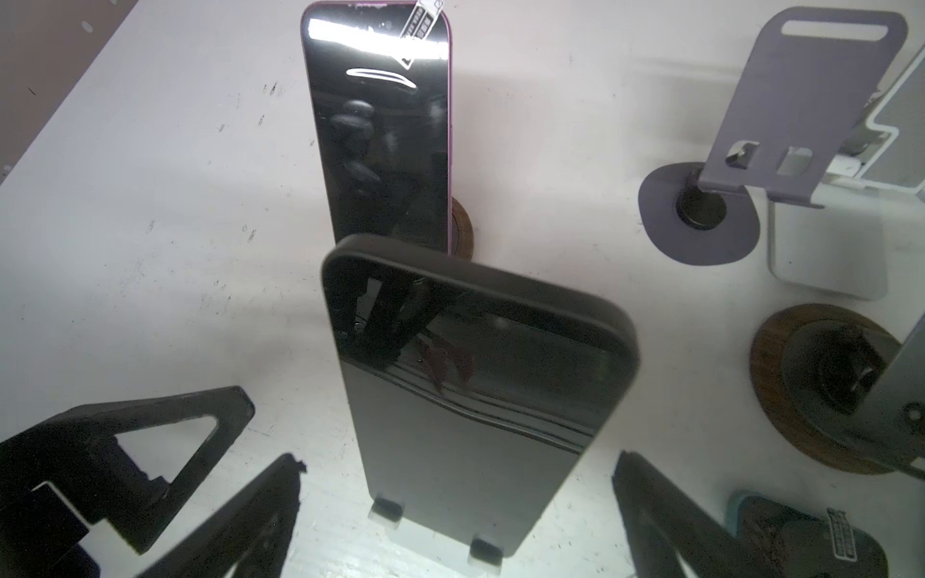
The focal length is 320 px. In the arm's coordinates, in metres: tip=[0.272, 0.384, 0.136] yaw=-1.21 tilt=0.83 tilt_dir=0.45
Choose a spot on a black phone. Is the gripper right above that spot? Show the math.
Black phone: pixel (476, 400)
Spot straight below the gripper: (464, 465)
Gap right in the image ≈ 0.006 m
Gap up in the image ≈ 0.018 m
Image right, in the arm's axes = (cos(yaw), sin(yaw)) = (cos(-1.21), sin(-1.21)) = (0.353, -0.936)
Image up, in the arm's axes = (-sin(yaw), cos(yaw)) = (0.936, 0.353)
Move = gap right × image right + gap up × image up = 0.006 × (0.353, -0.936) + 0.018 × (0.936, 0.353) = (0.019, 0.001) m
Goal = tip + move = (0.272, 0.384) + (0.019, 0.001) = (0.291, 0.385) m
Length of the move = √(0.019² + 0.001²) = 0.019 m
Lined up (within 0.02 m)? 0.019 < 0.02, so yes
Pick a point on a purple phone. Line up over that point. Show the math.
Purple phone: pixel (385, 140)
Spot straight below the gripper: (464, 465)
Gap right in the image ≈ -0.042 m
Gap up in the image ≈ 0.139 m
Image right, in the arm's axes = (cos(yaw), sin(yaw)) = (cos(-1.21), sin(-1.21)) = (0.353, -0.936)
Image up, in the arm's axes = (-sin(yaw), cos(yaw)) = (0.936, 0.353)
Move = gap right × image right + gap up × image up = -0.042 × (0.353, -0.936) + 0.139 × (0.936, 0.353) = (0.115, 0.088) m
Goal = tip + move = (0.272, 0.384) + (0.115, 0.088) = (0.387, 0.472) m
Length of the move = √(0.115² + 0.088²) = 0.145 m
Lined up before the move (within 0.02 m)? 0.145 ≥ 0.02, so no
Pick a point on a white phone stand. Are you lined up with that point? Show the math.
White phone stand: pixel (385, 516)
Spot straight below the gripper: (464, 465)
Gap right in the image ≈ -0.044 m
Gap up in the image ≈ -0.028 m
Image right, in the arm's axes = (cos(yaw), sin(yaw)) = (cos(-1.21), sin(-1.21)) = (0.353, -0.936)
Image up, in the arm's axes = (-sin(yaw), cos(yaw)) = (0.936, 0.353)
Move = gap right × image right + gap up × image up = -0.044 × (0.353, -0.936) + (-0.028) × (0.936, 0.353) = (-0.042, 0.031) m
Goal = tip + move = (0.272, 0.384) + (-0.042, 0.031) = (0.230, 0.415) m
Length of the move = √((-0.042)² + 0.031²) = 0.052 m
Lined up (within 0.02 m)? 0.052 ≥ 0.02, so no
